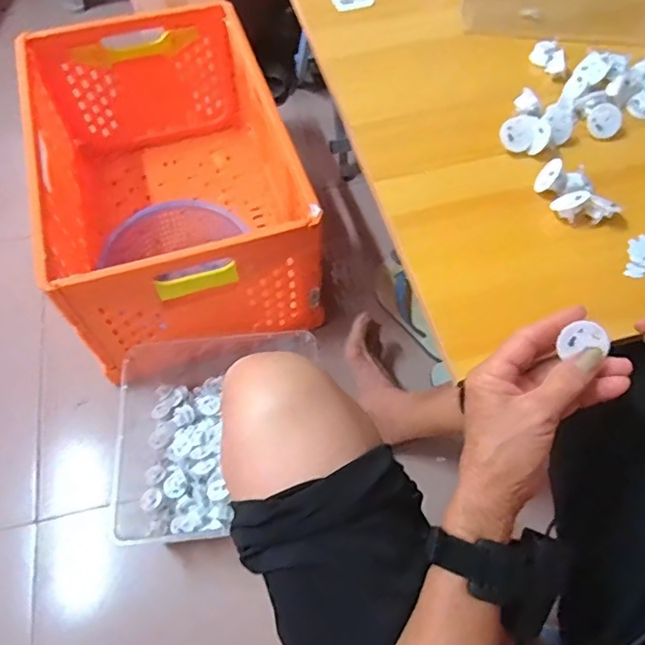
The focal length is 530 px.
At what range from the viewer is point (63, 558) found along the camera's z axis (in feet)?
3.259

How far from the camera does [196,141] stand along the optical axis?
1273 mm

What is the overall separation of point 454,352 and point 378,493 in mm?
126

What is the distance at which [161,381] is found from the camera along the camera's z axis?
920mm

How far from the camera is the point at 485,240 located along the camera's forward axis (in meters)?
0.489

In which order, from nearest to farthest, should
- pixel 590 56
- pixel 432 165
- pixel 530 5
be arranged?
pixel 432 165, pixel 590 56, pixel 530 5

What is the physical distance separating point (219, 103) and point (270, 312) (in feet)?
1.977

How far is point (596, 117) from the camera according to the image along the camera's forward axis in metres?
0.545

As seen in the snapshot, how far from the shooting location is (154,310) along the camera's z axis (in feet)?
2.670

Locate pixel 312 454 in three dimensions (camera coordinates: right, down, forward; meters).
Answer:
(-0.007, 0.094, 0.376)

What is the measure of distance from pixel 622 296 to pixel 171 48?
1.015 metres

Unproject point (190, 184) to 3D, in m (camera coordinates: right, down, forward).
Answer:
(-0.290, -0.303, 1.187)

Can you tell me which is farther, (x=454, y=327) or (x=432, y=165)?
(x=432, y=165)

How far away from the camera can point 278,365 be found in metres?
0.411

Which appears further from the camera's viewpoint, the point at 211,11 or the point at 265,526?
the point at 211,11

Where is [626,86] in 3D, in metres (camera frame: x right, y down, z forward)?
(0.321, -0.248, 0.566)

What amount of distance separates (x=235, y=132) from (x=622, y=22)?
842 mm

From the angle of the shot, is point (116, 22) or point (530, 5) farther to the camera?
point (116, 22)

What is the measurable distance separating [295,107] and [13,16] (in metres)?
0.930

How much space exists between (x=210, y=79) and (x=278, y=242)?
2.011ft

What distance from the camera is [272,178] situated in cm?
110.8

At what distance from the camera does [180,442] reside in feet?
2.753

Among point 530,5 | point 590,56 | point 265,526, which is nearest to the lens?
point 265,526
